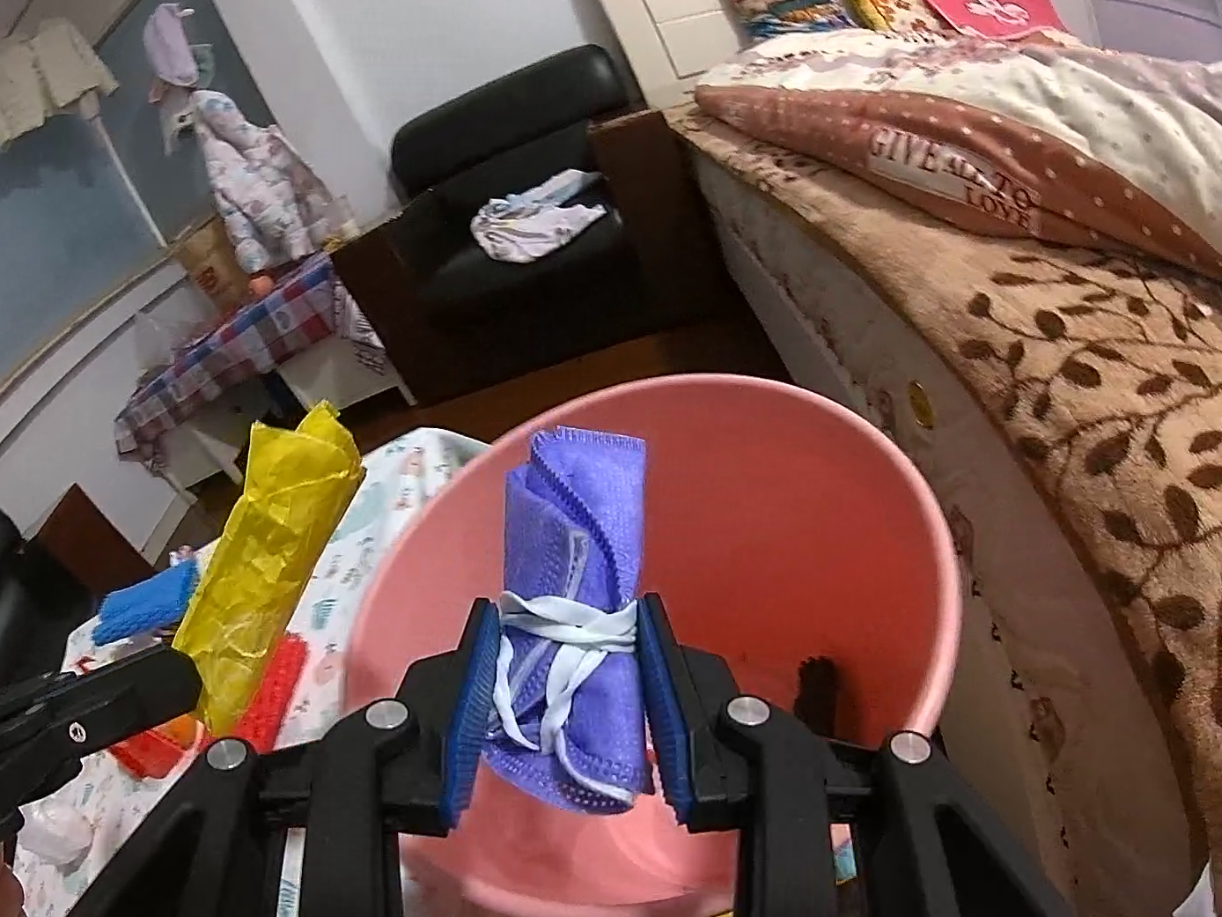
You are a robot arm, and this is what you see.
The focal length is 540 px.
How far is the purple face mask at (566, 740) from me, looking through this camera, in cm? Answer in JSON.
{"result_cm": 10.2}
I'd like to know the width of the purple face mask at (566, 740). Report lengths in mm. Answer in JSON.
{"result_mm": 29}
